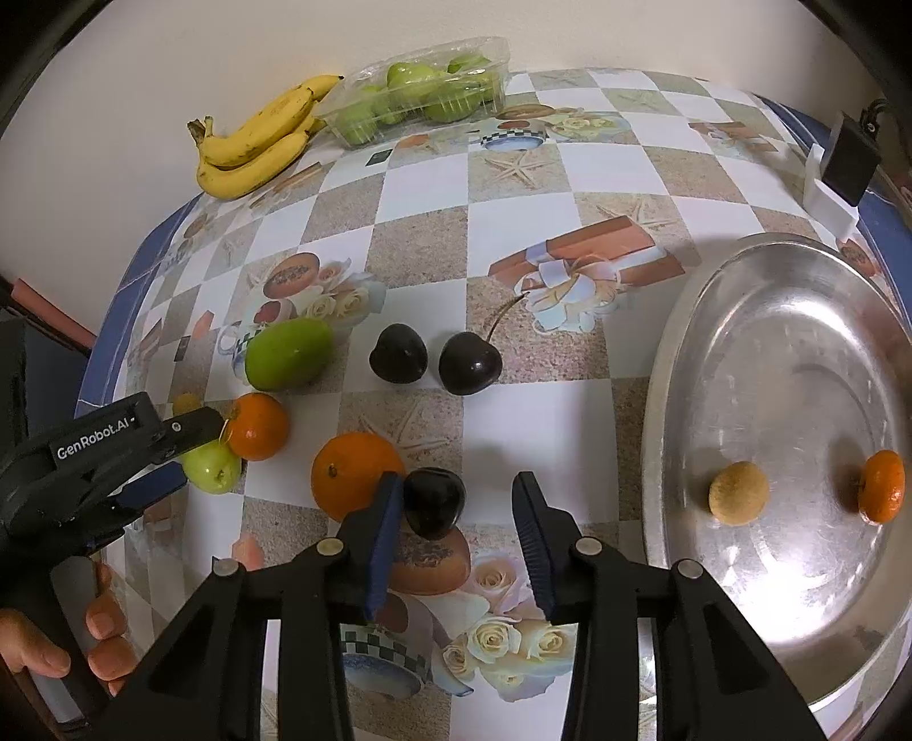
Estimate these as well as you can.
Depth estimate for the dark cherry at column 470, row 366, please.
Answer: About 14.4 cm
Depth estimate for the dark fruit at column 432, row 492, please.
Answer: About 12.2 cm
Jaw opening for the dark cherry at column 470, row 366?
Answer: About 2.6 cm
